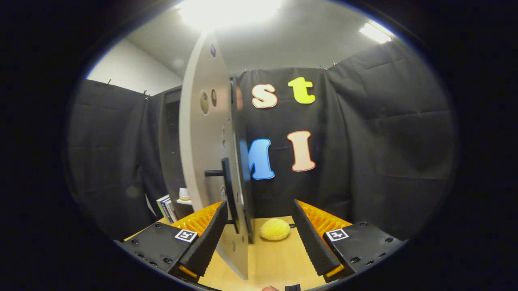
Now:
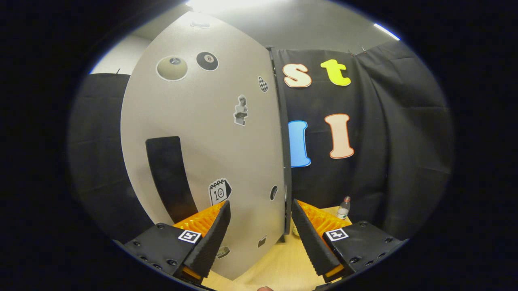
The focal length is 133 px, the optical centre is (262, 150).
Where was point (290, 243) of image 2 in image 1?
[257, 247]
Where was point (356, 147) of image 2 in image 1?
[318, 160]
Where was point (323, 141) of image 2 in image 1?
[285, 156]
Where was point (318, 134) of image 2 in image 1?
[280, 150]
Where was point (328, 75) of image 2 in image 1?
[294, 94]
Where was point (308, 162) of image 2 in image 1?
[272, 175]
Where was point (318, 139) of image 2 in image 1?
[280, 155]
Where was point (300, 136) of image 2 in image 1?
[263, 152]
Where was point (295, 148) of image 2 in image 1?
[259, 163]
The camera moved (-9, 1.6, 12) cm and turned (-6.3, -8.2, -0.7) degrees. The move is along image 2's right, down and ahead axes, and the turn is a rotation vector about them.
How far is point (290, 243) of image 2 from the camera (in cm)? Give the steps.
Match in image 1: (257, 247)
Lens distortion: too large to triangulate
Estimated depth: about 45.8 cm
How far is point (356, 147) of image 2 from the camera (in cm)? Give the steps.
Match in image 1: (318, 160)
Lens distortion: too large to triangulate
Estimated depth: about 71.5 cm
